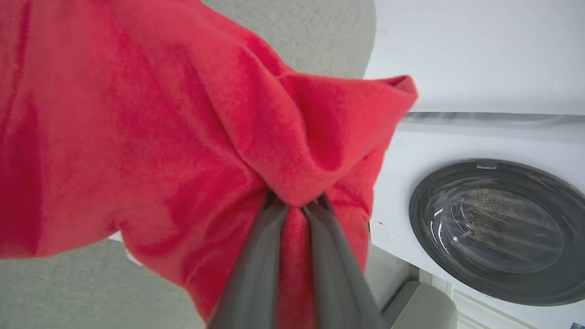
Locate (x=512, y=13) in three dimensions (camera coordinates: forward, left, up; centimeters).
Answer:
(39.7, -42.0, 28.3)

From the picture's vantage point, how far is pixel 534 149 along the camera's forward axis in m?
0.39

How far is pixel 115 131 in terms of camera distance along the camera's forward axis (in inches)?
4.56

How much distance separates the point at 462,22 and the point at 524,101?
0.724 ft

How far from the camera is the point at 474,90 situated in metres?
0.52

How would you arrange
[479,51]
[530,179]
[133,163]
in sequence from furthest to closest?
1. [479,51]
2. [530,179]
3. [133,163]

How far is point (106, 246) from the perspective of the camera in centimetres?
14.7

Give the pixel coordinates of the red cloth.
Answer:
[183, 136]

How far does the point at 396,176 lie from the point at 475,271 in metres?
0.32

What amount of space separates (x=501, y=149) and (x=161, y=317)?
60.8cm

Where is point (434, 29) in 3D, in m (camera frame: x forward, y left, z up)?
(0.498, -0.327, 0.305)

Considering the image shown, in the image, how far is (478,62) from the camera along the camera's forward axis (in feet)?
1.71

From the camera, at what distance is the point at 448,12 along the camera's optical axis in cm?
45.1

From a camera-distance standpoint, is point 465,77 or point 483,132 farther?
point 465,77

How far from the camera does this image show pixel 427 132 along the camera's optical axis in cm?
51.1

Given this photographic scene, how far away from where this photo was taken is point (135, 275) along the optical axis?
0.535 ft

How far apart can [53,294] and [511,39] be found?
76.5cm

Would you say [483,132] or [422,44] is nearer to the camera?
[483,132]
